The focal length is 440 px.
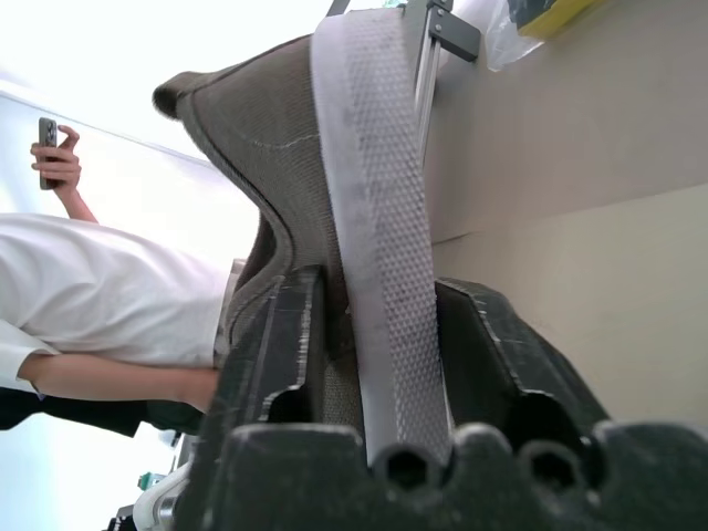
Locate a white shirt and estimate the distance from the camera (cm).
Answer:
(100, 299), 89.0 cm

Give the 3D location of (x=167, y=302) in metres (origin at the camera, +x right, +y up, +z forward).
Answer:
(-0.397, -0.084, 0.942)

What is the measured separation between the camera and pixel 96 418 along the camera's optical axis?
92.6 centimetres

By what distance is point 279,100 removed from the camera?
0.102 meters

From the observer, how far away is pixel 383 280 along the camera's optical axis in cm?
9.0

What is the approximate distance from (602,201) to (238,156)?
0.268 metres

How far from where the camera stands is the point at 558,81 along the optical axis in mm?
369

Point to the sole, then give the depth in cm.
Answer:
(381, 222), 8.9 cm

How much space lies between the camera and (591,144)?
12.49 inches

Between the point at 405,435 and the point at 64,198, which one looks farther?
the point at 64,198

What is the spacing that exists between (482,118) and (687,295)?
29.0cm

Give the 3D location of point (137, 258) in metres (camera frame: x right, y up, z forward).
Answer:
(-0.467, 0.012, 0.951)

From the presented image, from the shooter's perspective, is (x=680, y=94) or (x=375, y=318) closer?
(x=375, y=318)

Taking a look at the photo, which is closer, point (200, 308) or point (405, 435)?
point (405, 435)

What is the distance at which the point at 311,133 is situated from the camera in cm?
9.9

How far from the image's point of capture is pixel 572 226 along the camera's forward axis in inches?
12.22

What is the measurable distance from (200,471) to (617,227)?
0.957ft

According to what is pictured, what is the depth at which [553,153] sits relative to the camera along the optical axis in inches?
13.77

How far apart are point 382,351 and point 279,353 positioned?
3.2 cm
